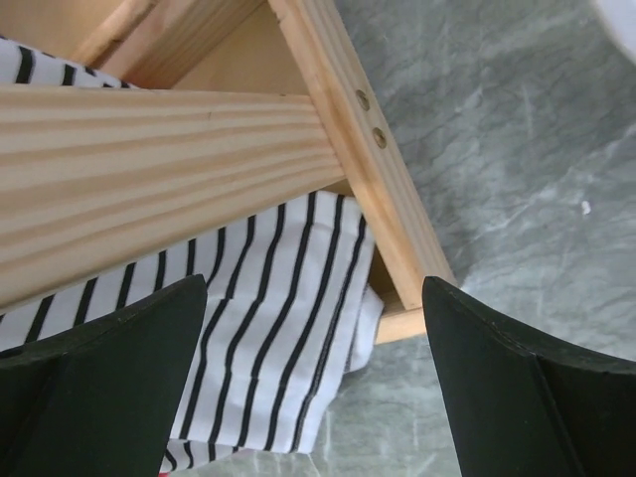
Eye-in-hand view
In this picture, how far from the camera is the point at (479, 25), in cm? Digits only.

20.5

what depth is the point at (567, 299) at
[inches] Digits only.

8.8

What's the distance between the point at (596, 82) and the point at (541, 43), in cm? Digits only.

3.4

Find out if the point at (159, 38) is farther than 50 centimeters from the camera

No

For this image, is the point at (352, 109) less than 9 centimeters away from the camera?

No

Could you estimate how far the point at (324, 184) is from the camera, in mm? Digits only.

190

